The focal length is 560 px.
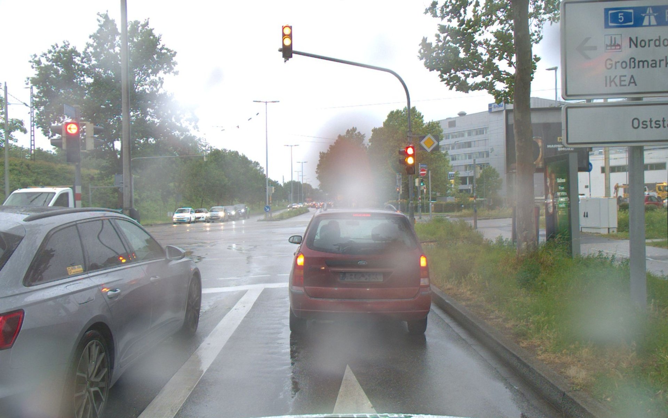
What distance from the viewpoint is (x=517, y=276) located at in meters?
9.58

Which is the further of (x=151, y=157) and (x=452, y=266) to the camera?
(x=151, y=157)

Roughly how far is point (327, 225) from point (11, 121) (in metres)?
47.9

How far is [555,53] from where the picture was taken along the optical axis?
22.6 ft

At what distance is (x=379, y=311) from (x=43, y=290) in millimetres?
3578

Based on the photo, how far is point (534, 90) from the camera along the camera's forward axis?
23.0 feet

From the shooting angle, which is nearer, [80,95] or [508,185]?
[508,185]

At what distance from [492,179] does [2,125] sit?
4857 cm

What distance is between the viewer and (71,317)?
328 cm

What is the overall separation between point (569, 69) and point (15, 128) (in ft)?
158

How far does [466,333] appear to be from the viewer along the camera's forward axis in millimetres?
6974

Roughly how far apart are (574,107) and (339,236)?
323 centimetres

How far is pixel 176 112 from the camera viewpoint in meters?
63.7

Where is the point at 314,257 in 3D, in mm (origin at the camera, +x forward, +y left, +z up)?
(6126, 276, -534)

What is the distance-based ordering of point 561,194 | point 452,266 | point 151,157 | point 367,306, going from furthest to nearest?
point 151,157 → point 452,266 → point 561,194 → point 367,306

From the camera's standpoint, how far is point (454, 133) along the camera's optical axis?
732 centimetres

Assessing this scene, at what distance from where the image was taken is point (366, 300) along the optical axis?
19.8 feet

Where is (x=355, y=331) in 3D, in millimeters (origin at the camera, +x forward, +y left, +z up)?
(5999, -165, -1281)

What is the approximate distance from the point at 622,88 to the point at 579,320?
270cm

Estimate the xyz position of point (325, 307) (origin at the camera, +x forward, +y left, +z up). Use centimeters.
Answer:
(607, 15, -105)

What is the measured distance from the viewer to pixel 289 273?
6071mm

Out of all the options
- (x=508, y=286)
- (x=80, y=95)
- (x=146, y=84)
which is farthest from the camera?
(x=146, y=84)

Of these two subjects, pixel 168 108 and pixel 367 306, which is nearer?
pixel 367 306
